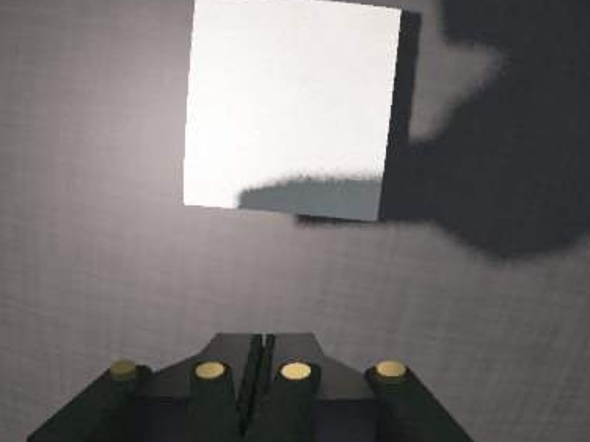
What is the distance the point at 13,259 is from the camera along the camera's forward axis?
0.226 meters

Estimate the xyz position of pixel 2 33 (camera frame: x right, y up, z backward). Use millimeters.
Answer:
(-139, 89, -196)

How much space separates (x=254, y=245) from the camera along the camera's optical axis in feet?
0.716

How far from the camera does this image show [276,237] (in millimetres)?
217

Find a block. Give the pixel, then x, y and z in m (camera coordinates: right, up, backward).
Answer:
(289, 104), at (-0.002, 0.035, -0.146)

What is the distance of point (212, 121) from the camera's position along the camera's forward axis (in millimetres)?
148

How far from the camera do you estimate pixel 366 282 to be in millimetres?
221

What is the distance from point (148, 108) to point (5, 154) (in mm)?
79

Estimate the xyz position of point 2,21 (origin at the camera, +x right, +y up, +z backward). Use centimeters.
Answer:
(-13.9, 9.5, -19.4)

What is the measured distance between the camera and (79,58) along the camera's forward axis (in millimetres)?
198

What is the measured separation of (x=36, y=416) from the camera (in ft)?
0.833

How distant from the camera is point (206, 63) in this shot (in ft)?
0.470
